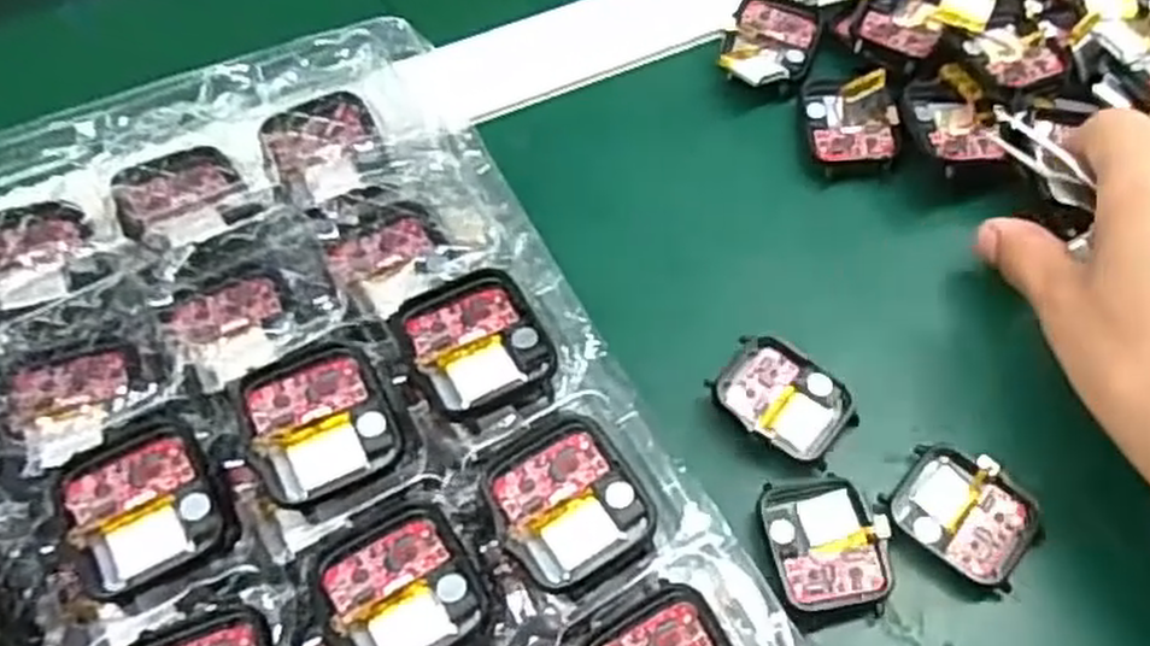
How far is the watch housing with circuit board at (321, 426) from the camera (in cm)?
26.3
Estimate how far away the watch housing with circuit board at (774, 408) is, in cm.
32.1
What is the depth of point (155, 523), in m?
0.249
